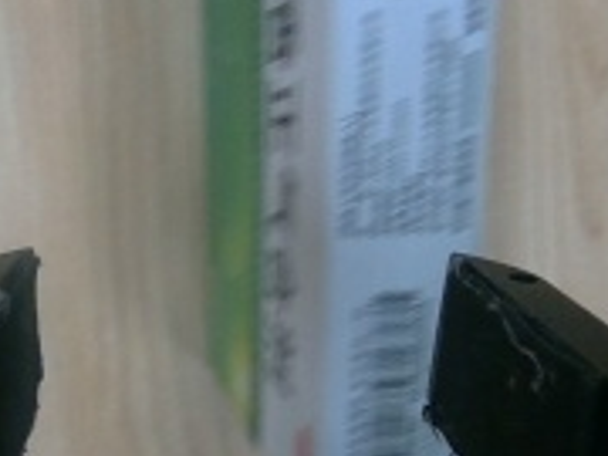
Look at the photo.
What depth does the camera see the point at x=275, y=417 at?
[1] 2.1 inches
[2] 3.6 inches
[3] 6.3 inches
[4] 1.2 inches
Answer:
3
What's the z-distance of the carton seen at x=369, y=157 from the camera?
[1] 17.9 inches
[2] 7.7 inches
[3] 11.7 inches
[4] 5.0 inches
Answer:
4
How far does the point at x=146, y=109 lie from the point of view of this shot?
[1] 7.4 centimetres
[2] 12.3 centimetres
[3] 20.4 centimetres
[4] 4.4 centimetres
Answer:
3
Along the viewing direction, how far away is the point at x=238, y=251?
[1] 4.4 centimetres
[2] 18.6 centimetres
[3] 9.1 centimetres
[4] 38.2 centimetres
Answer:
2
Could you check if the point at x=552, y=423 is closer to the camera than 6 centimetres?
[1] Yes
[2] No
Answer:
2
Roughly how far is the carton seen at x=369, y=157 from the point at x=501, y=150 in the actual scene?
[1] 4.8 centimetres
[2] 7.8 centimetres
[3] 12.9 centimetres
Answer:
3
